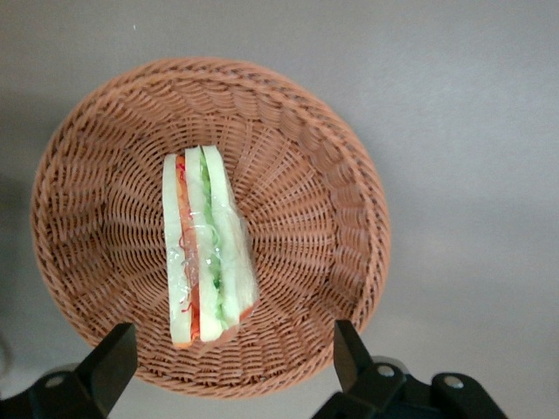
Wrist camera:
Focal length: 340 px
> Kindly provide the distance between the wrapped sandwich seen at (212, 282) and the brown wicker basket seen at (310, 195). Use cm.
About 12.2 cm
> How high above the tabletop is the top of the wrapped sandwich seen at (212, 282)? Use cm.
About 12.7 cm
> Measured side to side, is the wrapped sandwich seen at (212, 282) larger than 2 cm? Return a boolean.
True
